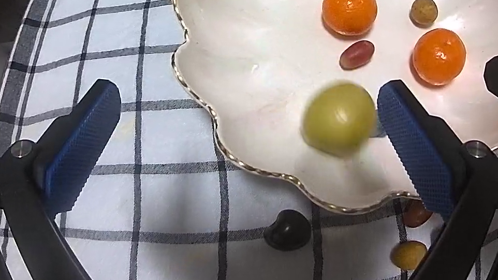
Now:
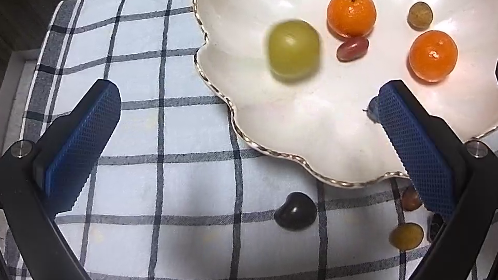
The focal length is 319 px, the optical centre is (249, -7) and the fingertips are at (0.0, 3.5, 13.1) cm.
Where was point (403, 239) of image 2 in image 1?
[405, 258]
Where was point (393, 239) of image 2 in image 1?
[394, 257]
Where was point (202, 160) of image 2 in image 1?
[183, 172]
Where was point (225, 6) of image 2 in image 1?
out of view
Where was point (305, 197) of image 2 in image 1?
[298, 215]
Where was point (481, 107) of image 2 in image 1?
[489, 114]
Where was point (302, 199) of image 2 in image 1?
[295, 217]
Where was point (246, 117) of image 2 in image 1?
[230, 130]
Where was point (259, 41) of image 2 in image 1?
[246, 38]
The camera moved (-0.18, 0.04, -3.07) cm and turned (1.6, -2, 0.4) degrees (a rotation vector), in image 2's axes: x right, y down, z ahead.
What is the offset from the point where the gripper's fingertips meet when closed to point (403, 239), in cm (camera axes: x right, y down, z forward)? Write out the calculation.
In image 1: (405, 258)
Lens distortion: too large to triangulate
Estimated depth ≈ 15.0 cm
Right of the camera ≈ 10.6 cm
Down from the camera ≈ 16.9 cm
Offset = (right, down, depth) - fingertips = (10.6, 16.9, 15.0) - (0.0, 3.5, 13.1) = (10.6, 13.4, 1.9) cm
Between the fingers? no
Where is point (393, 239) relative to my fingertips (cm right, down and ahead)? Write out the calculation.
In image 1: (394, 257)
Lens distortion: too large to triangulate
Estimated depth ≈ 15.8 cm
Right of the camera ≈ 10.2 cm
Down from the camera ≈ 17.5 cm
Offset = (right, down, depth) - fingertips = (10.2, 17.5, 15.8) - (0.0, 3.5, 13.1) = (10.2, 14.0, 2.7) cm
Between the fingers? no
